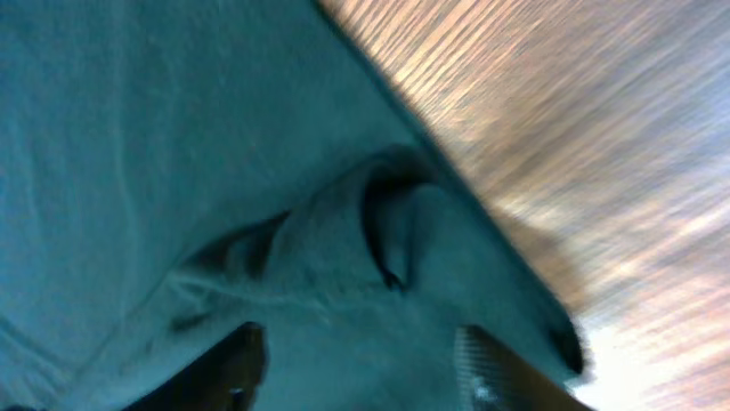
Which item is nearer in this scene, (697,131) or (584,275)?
(697,131)

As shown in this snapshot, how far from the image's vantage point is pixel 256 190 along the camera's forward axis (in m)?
0.154

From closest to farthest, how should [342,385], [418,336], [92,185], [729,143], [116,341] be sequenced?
[729,143], [418,336], [342,385], [92,185], [116,341]

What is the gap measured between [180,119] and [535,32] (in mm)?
138

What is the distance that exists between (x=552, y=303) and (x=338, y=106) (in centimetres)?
9.6

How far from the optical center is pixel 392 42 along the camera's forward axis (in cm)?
11.4

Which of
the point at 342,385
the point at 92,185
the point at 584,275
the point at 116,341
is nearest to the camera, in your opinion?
the point at 584,275

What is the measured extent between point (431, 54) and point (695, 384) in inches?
5.03

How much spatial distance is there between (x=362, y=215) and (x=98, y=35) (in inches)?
5.58

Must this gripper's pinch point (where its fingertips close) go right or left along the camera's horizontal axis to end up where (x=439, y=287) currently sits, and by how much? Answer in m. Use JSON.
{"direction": "right", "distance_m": 0.028}

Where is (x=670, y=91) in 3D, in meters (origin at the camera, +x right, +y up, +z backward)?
(0.077, 0.028, -0.092)

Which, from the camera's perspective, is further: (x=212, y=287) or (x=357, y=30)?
(x=212, y=287)

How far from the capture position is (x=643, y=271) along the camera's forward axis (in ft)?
0.351

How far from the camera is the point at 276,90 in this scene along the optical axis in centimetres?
13.5

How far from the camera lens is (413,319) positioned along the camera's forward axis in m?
0.142

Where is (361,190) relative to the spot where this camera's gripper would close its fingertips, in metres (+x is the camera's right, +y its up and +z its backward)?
(0.000, 0.040, -0.036)

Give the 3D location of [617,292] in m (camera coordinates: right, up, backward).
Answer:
(0.078, -0.027, -0.112)

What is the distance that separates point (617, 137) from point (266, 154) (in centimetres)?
11.7

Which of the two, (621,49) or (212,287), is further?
(212,287)

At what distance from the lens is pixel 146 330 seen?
0.728ft

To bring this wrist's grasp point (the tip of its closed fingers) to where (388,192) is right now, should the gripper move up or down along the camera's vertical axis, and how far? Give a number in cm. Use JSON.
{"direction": "up", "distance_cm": 3.9}

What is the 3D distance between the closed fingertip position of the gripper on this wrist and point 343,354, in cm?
7.5

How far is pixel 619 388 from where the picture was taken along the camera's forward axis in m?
0.121

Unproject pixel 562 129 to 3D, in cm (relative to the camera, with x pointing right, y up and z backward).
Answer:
(5.7, 2.1, -10.4)

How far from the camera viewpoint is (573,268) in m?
0.115

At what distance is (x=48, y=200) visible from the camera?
0.715 ft

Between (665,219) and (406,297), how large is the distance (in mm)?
83
